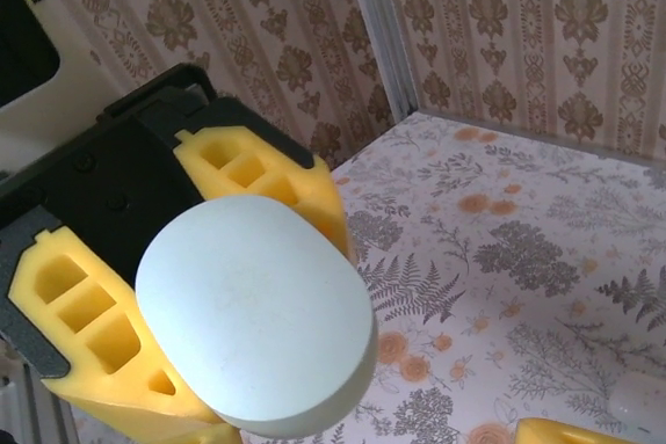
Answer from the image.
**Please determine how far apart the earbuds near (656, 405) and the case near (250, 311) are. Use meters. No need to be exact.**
0.36

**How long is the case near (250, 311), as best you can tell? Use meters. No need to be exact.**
0.06

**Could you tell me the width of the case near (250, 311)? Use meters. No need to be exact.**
0.04

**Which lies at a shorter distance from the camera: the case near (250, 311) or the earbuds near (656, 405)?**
case

